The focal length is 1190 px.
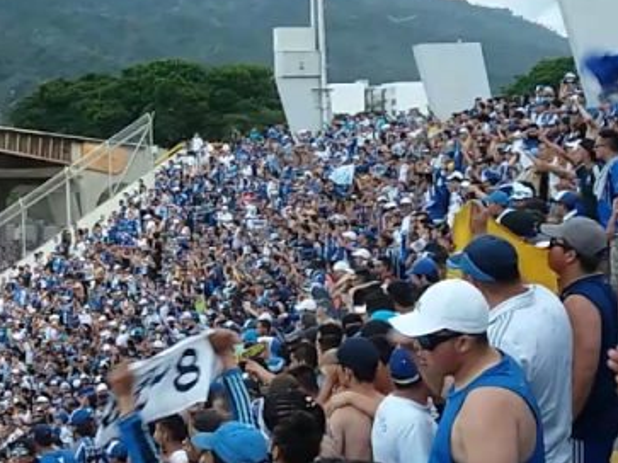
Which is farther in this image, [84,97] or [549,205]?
[84,97]

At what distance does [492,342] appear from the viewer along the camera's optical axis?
11.3ft

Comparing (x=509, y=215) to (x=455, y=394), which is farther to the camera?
(x=509, y=215)

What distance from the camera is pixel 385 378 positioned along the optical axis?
4.45 m

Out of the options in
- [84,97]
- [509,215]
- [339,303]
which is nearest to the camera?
[509,215]

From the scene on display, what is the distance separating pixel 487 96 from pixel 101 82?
39.7 m

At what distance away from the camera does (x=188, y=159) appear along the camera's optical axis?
30.8m

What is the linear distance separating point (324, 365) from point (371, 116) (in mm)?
24755

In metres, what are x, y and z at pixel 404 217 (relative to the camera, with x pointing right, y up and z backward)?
(1.09, 0.16, -13.79)

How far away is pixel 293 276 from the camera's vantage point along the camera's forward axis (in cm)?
1493

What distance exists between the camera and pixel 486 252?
3.48m

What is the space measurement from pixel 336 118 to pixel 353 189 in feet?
45.2

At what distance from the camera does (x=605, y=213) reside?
7.84 meters

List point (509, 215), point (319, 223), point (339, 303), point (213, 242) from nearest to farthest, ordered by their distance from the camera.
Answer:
1. point (509, 215)
2. point (339, 303)
3. point (319, 223)
4. point (213, 242)

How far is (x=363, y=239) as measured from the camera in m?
13.4

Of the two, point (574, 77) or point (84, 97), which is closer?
point (574, 77)

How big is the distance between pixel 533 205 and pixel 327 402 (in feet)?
8.80

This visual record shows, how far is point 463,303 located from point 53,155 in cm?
2972

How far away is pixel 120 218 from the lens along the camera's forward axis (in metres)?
27.2

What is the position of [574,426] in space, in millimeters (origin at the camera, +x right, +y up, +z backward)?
(889, -655, -4009)

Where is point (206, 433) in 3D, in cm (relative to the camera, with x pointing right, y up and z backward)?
(-39, -77, -453)

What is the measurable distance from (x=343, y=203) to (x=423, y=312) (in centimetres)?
1591

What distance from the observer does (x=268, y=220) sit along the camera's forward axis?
20.5 m
